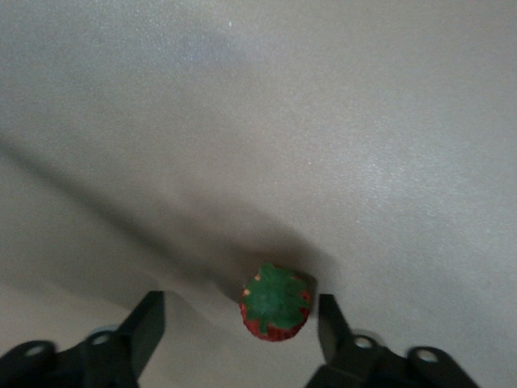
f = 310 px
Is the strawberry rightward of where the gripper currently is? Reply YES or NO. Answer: YES.
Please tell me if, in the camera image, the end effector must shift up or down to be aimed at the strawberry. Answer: Up.
